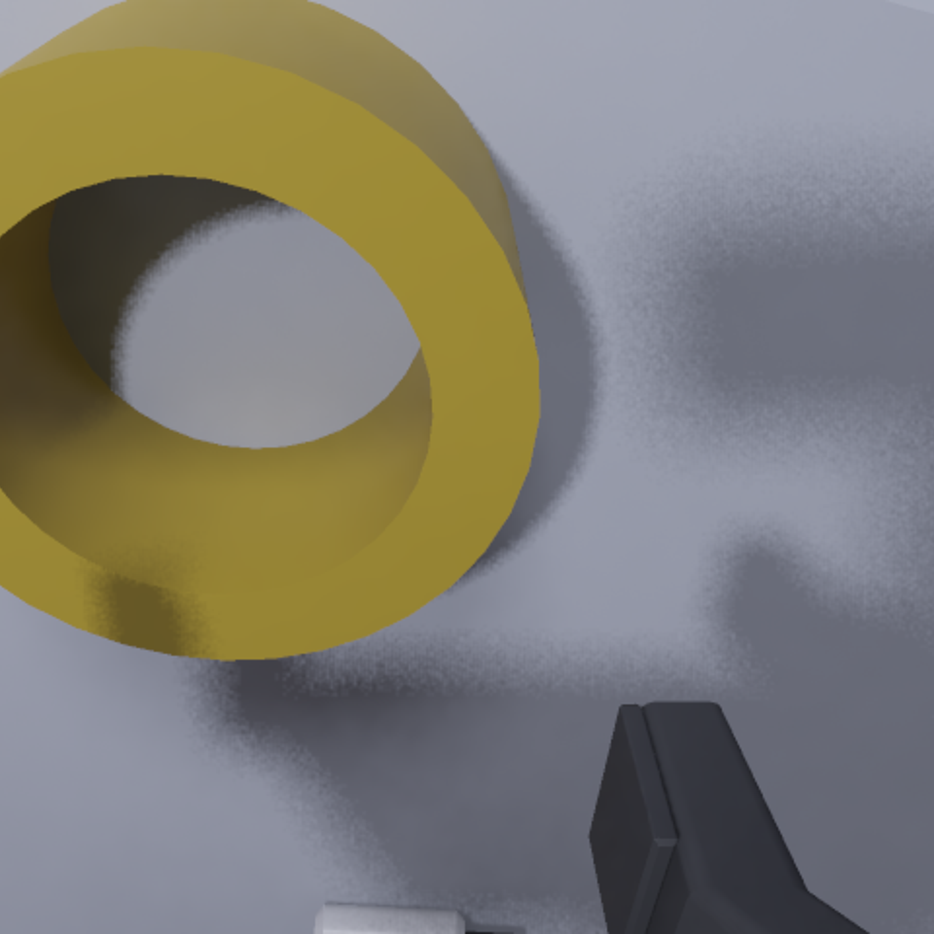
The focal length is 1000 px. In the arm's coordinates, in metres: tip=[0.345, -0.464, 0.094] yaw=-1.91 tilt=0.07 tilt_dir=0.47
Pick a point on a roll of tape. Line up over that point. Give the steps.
Roll of tape: pixel (133, 483)
Spot straight below the gripper: (308, 303)
Offset right in the image ≈ -0.033 m
Offset up in the image ≈ -0.030 m
Image right, in the arm's axes = (cos(yaw), sin(yaw)) = (cos(-1.91), sin(-1.91)) = (-0.333, -0.943)
Image up, in the arm's axes = (-sin(yaw), cos(yaw)) = (0.943, -0.333)
Move = offset right × image right + offset up × image up = -0.033 × (-0.333, -0.943) + (-0.030) × (0.943, -0.333) = (-0.017, 0.041) m
Target = tip + move = (0.345, -0.464) + (-0.017, 0.041) = (0.328, -0.423) m
Distance to move = √((-0.017)² + 0.041²) = 0.044 m
Lined up before the move (within 0.02 m)? 0.044 ≥ 0.02, so no
